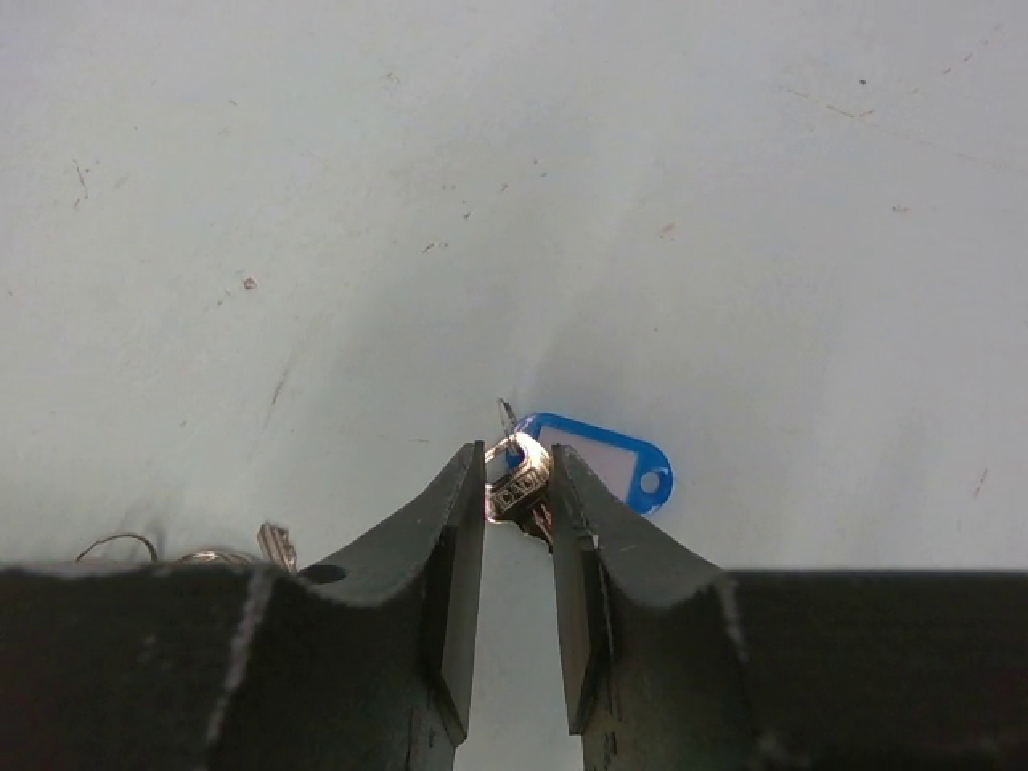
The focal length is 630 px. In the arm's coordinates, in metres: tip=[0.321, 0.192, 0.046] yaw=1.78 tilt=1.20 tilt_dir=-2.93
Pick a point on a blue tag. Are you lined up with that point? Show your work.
Blue tag: at (633, 466)
Spot straight below the gripper: (518, 483)
Gap right in the picture: about 0.034 m
Gap up in the picture: about 0.005 m
Picture right, in the arm's axes = (cos(yaw), sin(yaw)) = (cos(1.78), sin(1.78)) = (-0.208, 0.978)
Picture up, in the arm's axes = (-sin(yaw), cos(yaw)) = (-0.978, -0.208)
Move = gap right * picture right + gap up * picture up = 0.034 * (-0.208, 0.978) + 0.005 * (-0.978, -0.208) = (-0.012, 0.032) m
New position = tip + move = (0.321, 0.192) + (-0.012, 0.032) = (0.309, 0.224) m
Distance to move = sqrt((-0.012)^2 + 0.032^2) = 0.034 m
Lined up (within 0.02 m)? 0.034 >= 0.02, so no
